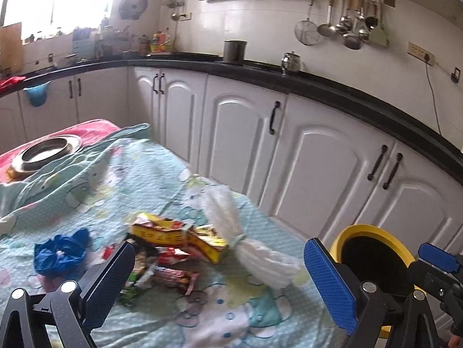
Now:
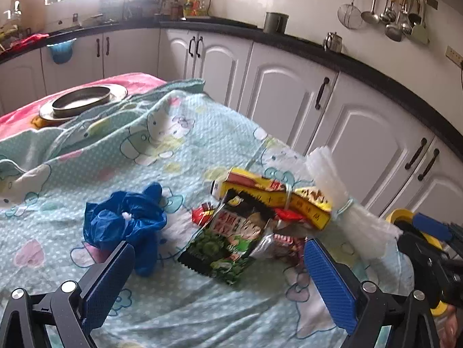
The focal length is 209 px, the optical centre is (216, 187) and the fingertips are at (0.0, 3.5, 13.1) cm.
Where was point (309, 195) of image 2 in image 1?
[209, 231]
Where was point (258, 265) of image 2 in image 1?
[152, 293]
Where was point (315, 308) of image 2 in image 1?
[203, 333]
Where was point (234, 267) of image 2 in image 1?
[127, 293]
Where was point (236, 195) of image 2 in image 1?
[130, 238]
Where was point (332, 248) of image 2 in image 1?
[233, 280]
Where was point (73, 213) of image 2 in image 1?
[31, 250]
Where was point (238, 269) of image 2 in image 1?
[130, 295]
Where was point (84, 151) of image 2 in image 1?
[38, 203]
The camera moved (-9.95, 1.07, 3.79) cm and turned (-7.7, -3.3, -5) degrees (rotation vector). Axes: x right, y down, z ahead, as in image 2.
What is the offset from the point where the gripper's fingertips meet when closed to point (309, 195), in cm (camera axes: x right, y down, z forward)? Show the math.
Same point in image 1: (209, 231)
Lens distortion: too large to triangulate
Estimated depth: about 21.4 cm
Right of the camera: about 10.3 cm
Down from the camera: about 0.9 cm
Offset = (right, down, depth) - fingertips = (10.3, 0.9, 21.4) - (0.0, 3.5, 13.1) = (10.3, -2.6, 8.3) cm
Would closing now pinch that exact spot? no
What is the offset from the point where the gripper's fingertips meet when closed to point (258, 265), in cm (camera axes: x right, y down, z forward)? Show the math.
Same point in image 1: (152, 293)
Lens distortion: too large to triangulate
Estimated depth: about 17.0 cm
Right of the camera: about 3.6 cm
Down from the camera: about 6.7 cm
Offset = (right, down, depth) - fingertips = (3.6, 6.7, 17.0) - (0.0, 3.5, 13.1) = (3.6, 3.2, 3.9) cm
Would closing now pinch that exact spot? no
